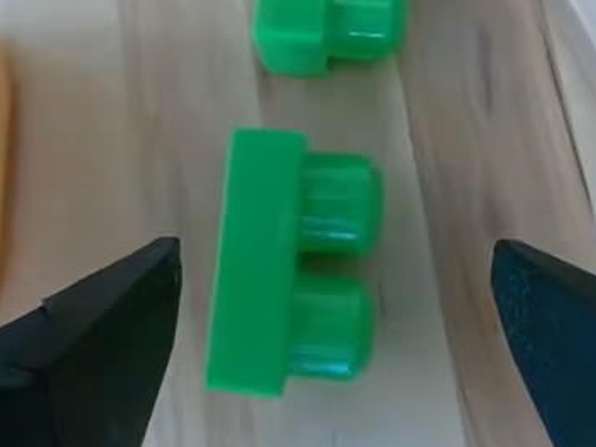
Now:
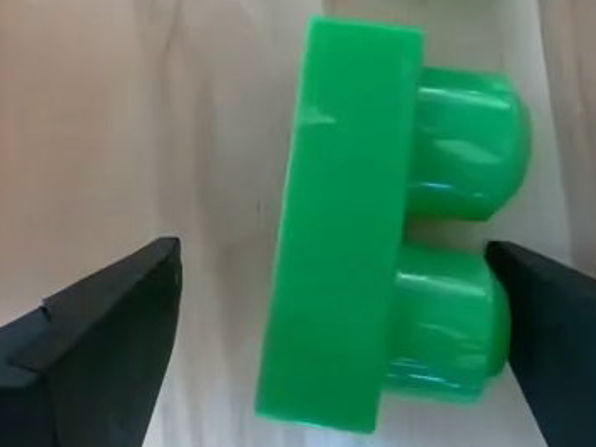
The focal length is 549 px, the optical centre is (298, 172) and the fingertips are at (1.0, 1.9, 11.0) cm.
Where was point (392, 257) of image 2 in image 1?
[289, 283]
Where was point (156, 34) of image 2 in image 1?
[143, 128]
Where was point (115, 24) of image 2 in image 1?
[114, 121]
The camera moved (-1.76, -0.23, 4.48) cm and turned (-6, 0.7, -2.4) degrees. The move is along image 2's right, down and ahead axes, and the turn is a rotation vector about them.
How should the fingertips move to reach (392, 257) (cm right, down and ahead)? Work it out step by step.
Same point in image 1: (289, 283)
Lens distortion: small
With the camera's turn undone = (289, 283) rotated by (6, -0.7, 2.4) degrees = (279, 224)
Disparity in x = 279 − 392 = -113 px
Pixels from centre = 279 − 298 = -19 px
Depth = (focal length × move right − pixels from centre × move ahead) ÷ disparity = (549 × (-1.76) − (-19) × 4.48) ÷ (-113) = (-966.24 − (-85.12)) ÷ (-113) = -881.12 ÷ (-113) = 7.8 cm
Right of the camera = (x − centre x) × depth ÷ focal length = (392 − 298) × 7.8 ÷ 549 = 1.3 cm
Down from the camera = (y − centre y) × depth ÷ focal length = (257 − 172) × 7.8 ÷ 549 = 1.2 cm
From the fingertips = (right, down, depth) − fingertips = (1.3, 1.2, 7.8) − (1.0, 1.9, 11.0) = (0.3, -0.7, -3.2) cm
Between the fingers? maybe
